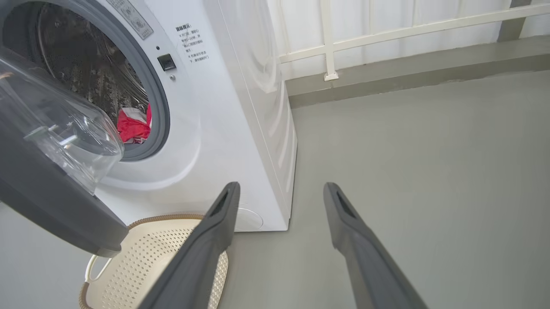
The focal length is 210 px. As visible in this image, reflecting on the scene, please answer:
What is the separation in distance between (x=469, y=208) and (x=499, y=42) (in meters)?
1.016

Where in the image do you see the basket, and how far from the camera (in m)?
(146, 257), 0.581 m

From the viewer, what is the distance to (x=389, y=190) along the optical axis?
0.589 m

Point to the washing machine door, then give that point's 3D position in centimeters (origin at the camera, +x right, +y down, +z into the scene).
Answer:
(47,201), at (-20.6, 4.2, 18.4)

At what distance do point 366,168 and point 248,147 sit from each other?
45.1cm

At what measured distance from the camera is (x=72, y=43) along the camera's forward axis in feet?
1.692

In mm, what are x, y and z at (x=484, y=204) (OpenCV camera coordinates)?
(497, 117, 483)

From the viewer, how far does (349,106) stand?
98.0 cm

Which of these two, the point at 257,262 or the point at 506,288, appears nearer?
the point at 506,288

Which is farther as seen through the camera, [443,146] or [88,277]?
[443,146]

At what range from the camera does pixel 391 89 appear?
0.978 meters

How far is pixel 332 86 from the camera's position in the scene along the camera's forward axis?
1031mm

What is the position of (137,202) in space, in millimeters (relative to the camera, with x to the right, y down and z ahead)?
(-363, 128, 558)

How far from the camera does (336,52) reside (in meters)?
1.127

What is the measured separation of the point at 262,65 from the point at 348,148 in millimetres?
458

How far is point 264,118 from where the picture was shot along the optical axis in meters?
0.447

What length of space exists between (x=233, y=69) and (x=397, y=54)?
1.124 m

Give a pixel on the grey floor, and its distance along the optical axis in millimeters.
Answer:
(429, 171), 597 millimeters

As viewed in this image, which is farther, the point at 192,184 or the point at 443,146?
the point at 443,146

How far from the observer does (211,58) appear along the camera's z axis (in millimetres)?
294
